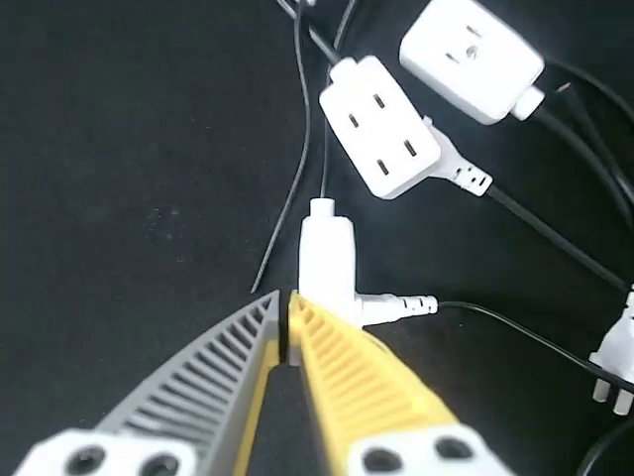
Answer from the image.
What's the range from the camera to the white angled plug near 327,254 (cm)? Round it. Return JSON.
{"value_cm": 17}
Range to the three-way socket near 381,127 (cm)? Round it. Return JSON.
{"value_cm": 17}
Is the spot at 573,406 located more distant from the camera compared to the spot at 251,361? Return JSON.
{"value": true}
